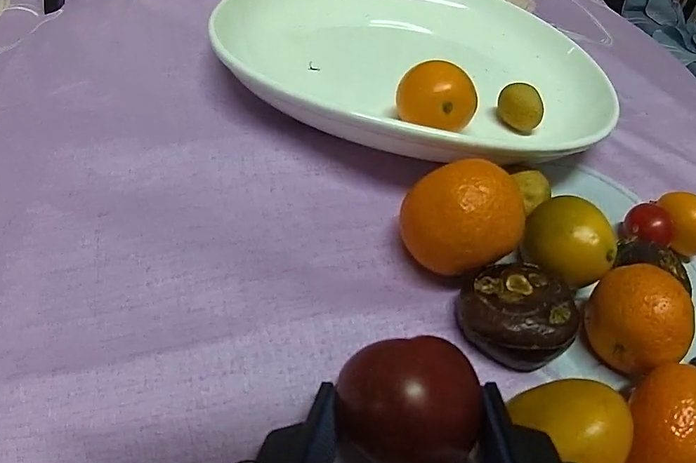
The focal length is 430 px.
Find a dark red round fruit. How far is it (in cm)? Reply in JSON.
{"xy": [411, 407], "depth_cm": 9.5}
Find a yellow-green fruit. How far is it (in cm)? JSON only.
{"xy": [521, 106], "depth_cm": 21.8}
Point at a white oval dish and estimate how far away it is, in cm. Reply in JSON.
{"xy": [295, 42], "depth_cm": 23.6}
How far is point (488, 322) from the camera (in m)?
0.14
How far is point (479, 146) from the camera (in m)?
0.16
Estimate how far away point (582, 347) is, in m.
0.16
